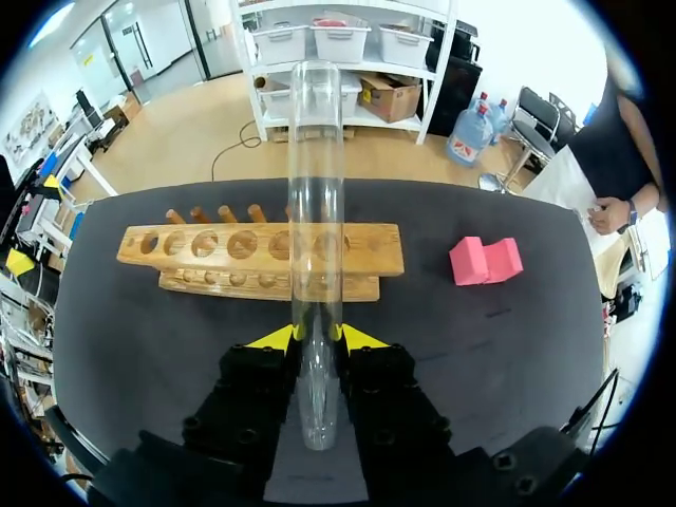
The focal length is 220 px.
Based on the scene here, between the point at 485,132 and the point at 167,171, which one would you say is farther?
the point at 167,171

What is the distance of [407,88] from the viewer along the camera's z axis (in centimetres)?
105.2

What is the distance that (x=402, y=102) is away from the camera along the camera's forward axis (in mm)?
1153

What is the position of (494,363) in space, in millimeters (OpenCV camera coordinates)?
(192, 133, 169)

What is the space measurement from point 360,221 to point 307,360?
7.19 inches

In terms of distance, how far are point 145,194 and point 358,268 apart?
1.196 feet

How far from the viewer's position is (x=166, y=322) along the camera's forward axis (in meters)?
0.195

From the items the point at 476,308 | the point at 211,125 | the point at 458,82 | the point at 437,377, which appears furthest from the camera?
the point at 211,125

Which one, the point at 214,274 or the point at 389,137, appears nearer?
the point at 214,274

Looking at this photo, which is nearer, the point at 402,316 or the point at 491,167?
the point at 402,316

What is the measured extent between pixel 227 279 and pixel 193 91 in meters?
3.326

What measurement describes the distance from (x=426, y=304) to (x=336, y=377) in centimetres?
15.0

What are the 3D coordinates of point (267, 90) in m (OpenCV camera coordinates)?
(-0.344, -0.952, 1.093)

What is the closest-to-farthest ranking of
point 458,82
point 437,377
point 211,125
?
1. point 437,377
2. point 458,82
3. point 211,125

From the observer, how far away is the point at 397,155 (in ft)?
4.466

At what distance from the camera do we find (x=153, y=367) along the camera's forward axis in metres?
0.170

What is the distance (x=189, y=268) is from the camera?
0.465 feet

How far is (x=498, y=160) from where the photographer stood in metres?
1.405

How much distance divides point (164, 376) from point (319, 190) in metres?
0.254

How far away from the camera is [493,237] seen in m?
0.239

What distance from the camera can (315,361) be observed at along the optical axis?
92 mm

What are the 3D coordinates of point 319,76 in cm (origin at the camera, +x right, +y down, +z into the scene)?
(-0.2, -7.5, 7.8)

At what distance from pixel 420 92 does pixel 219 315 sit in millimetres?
1689
